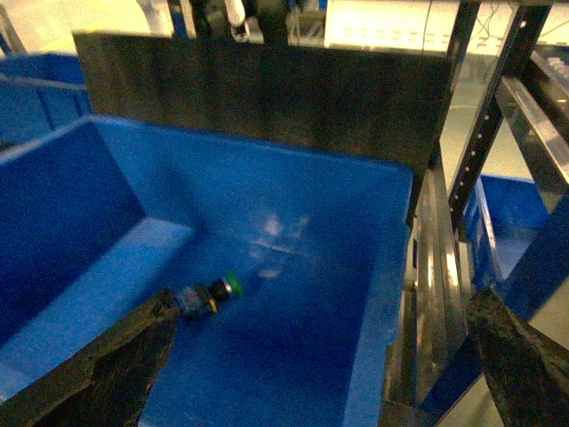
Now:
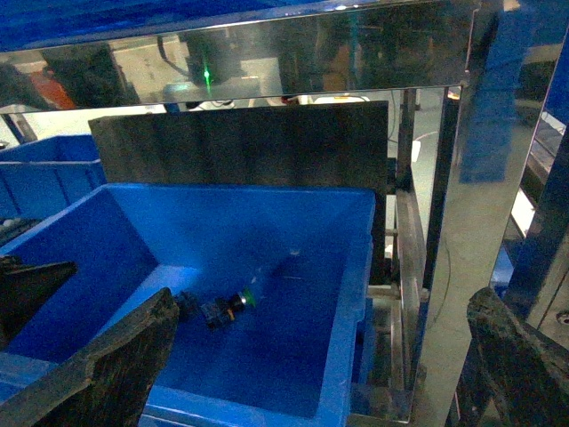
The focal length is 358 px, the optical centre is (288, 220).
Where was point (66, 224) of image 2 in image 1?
[37, 158]
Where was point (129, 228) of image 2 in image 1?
[115, 170]
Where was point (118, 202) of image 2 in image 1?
[104, 138]
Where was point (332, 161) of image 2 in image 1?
[366, 125]
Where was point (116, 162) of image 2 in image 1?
[104, 89]
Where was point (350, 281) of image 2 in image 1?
[379, 286]
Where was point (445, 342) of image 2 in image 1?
hidden
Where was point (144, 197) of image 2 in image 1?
[135, 138]
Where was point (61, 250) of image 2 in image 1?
[30, 188]
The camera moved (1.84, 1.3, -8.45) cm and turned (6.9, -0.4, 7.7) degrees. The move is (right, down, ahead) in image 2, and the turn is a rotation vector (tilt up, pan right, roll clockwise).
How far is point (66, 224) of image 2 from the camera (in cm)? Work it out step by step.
Same point in image 1: (37, 158)
Lens distortion: small
Without the rotation = (37, 158) rotated by (-6.9, 0.4, -7.7) degrees = (40, 235)
Disparity in x = 40 - 66 = -26 px
Pixels from centre = 40 - 288 = -248 px
Depth = (focal length * move right - pixels from centre * move ahead) / disparity = (358 * 1.84 - (-248) * (-8.45)) / (-26) = (658.72 - 2095.6) / (-26) = -1436.88 / (-26) = 55.3 cm
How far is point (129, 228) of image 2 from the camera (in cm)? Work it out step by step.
Same point in image 1: (115, 170)
Lens distortion: small
Without the rotation = (115, 170) rotated by (-6.9, 0.4, -7.7) degrees = (117, 237)
Disparity in x = 117 - 129 = -12 px
Pixels from centre = 117 - 288 = -171 px
Depth = (focal length * move right - pixels from centre * move ahead) / disparity = (358 * 1.84 - (-171) * (-8.45)) / (-12) = (658.72 - 1444.95) / (-12) = -786.23 / (-12) = 65.5 cm
